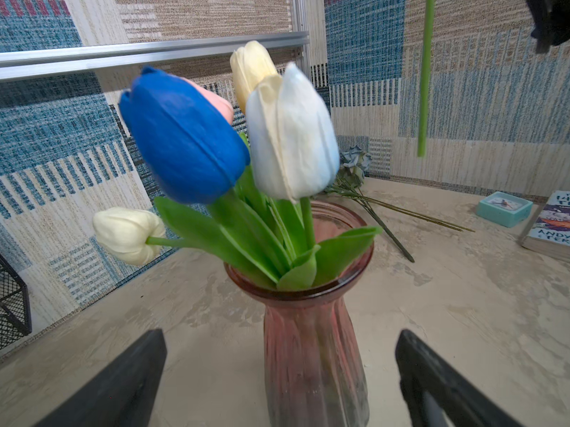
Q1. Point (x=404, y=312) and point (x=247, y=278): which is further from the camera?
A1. Point (x=404, y=312)

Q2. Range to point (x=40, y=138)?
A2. 38.0 cm

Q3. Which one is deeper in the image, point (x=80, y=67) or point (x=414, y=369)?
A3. Point (x=80, y=67)

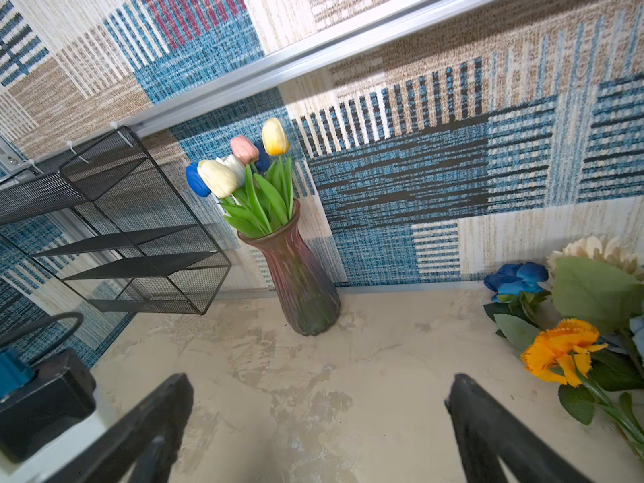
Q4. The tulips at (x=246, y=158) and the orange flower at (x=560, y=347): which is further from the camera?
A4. The tulips

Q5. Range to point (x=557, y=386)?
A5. 31.8 cm

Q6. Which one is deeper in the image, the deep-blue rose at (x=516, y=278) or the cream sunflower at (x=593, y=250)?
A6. The deep-blue rose

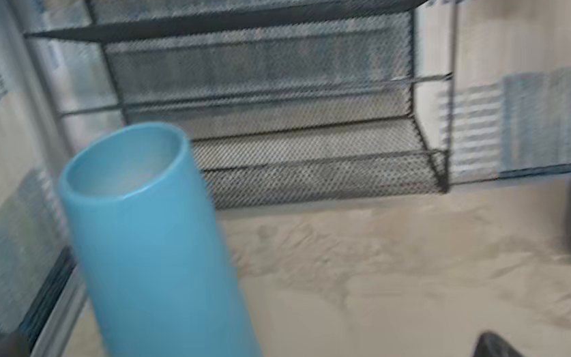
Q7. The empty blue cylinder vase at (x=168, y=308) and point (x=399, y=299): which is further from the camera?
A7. Point (x=399, y=299)

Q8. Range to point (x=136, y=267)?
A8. 23.5 cm

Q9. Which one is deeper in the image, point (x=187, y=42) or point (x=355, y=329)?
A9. Point (x=187, y=42)

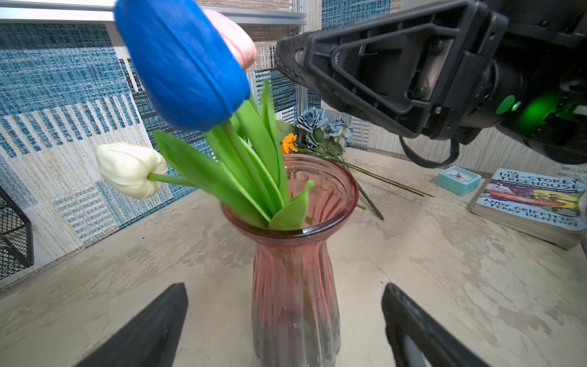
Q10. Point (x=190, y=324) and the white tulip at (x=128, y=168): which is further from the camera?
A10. Point (x=190, y=324)

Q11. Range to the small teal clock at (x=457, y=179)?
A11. 47.0 cm

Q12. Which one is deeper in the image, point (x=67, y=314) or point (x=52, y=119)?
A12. Point (x=52, y=119)

